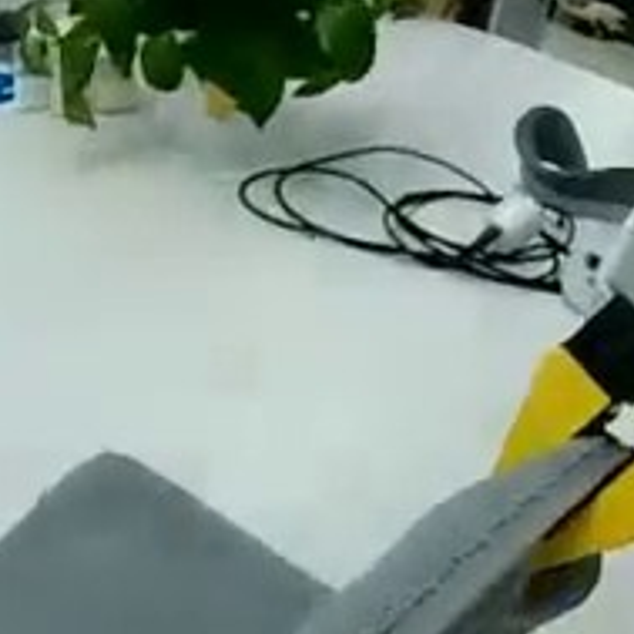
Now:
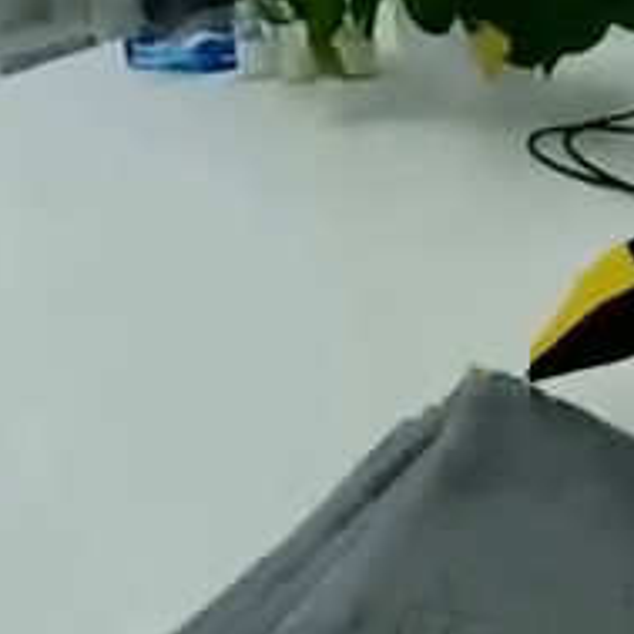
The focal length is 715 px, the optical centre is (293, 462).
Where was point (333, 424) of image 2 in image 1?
[10, 447]
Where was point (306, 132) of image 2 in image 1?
[55, 175]
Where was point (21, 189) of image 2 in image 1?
out of view
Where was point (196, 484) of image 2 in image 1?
out of view
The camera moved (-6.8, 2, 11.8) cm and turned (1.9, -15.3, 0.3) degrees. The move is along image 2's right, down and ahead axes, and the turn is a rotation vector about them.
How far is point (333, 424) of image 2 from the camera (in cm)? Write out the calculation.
In image 1: (10, 447)
Lens distortion: too large to triangulate
Depth by eye ~ 28.4 cm
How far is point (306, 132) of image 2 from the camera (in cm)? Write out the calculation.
In image 1: (55, 175)
Lens distortion: too large to triangulate
Depth by eye ~ 53.5 cm
